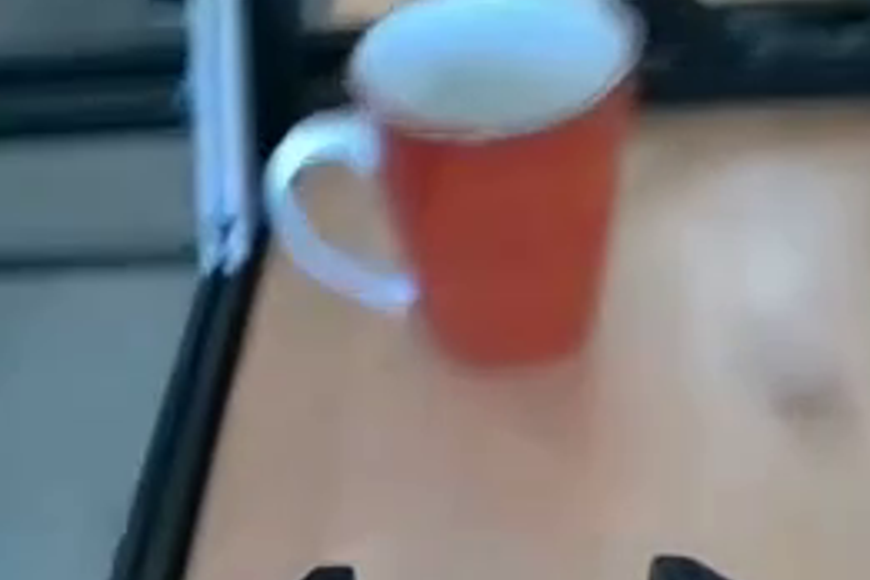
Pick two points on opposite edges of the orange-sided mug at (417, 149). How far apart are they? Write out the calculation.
Actual size ≈ 10.9 cm
Endpoints: (298, 128), (613, 184)
Size in pixels = √((613 − 298)² + (184 − 128)²) = 320 px
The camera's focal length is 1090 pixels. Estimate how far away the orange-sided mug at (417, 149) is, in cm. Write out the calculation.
Depth = focal length × actual size / size in pixels = 1090 × 10.9 / 320 = 37.1 cm
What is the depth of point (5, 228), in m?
1.987
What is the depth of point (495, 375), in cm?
42.5
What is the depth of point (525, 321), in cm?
40.6
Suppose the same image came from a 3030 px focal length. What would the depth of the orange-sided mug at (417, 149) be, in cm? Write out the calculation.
Depth = focal length × actual size / size in pixels = 3030 × 10.9 / 320 = 103.2 cm
